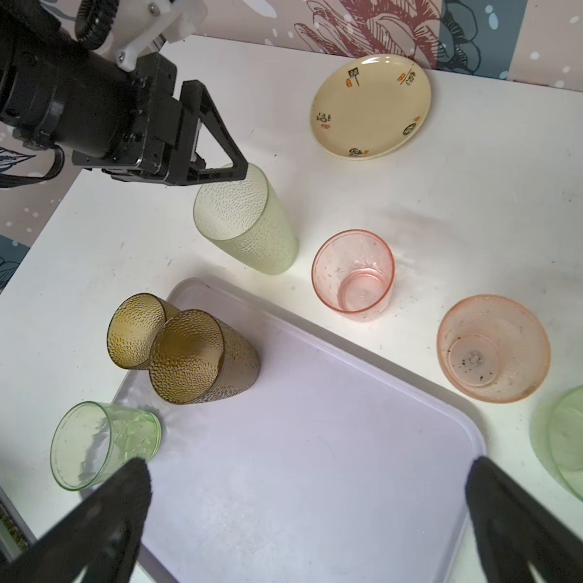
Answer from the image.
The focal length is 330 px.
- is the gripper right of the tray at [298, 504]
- Yes.
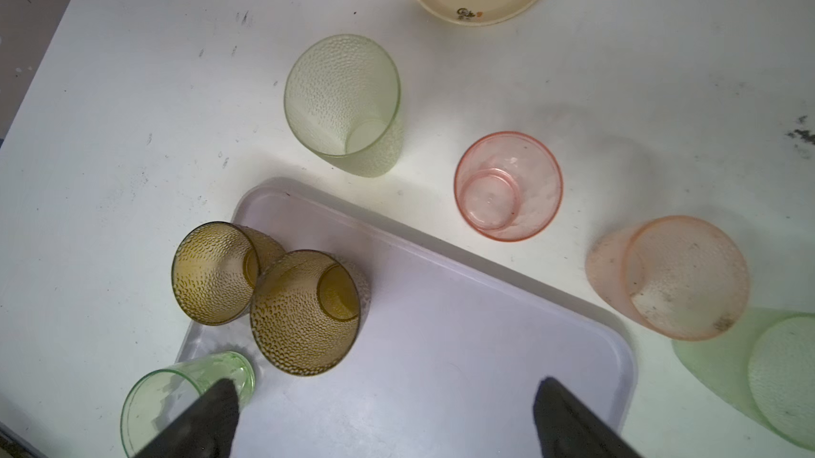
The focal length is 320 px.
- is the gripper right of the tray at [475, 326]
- No.
